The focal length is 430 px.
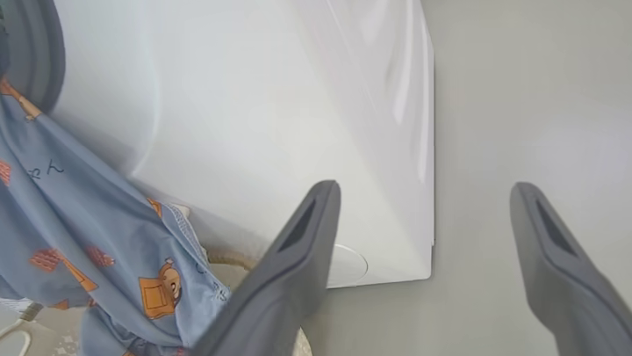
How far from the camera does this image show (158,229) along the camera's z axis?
395mm

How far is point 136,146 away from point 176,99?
8.1 centimetres

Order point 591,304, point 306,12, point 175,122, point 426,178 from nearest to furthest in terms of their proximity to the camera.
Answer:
1. point 591,304
2. point 306,12
3. point 175,122
4. point 426,178

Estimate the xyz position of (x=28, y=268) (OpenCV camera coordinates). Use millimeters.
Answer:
(-218, 69, 384)

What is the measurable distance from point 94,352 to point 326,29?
330 millimetres

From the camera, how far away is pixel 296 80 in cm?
27.2

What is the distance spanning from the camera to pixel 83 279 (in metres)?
0.385

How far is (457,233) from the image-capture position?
499 millimetres

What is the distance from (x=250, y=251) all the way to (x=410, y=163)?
0.181 meters

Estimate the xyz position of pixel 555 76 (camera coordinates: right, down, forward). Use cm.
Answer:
(35.6, -15.4, 58.5)

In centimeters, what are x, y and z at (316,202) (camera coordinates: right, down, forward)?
(0.0, 0.5, 9.9)

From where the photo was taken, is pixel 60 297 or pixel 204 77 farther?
pixel 60 297

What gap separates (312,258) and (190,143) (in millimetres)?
267

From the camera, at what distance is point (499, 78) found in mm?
633

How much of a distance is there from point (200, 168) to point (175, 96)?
0.235 feet

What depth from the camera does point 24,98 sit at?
13.92 inches

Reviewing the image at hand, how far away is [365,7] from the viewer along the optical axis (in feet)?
1.201

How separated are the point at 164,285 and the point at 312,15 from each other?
26.9 centimetres

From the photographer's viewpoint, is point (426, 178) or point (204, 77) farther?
point (426, 178)

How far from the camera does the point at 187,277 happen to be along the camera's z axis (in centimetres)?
40.4

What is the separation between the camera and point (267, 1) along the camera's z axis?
235mm

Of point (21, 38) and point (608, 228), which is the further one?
point (608, 228)

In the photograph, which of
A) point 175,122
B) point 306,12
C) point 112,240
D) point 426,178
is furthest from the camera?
point 426,178
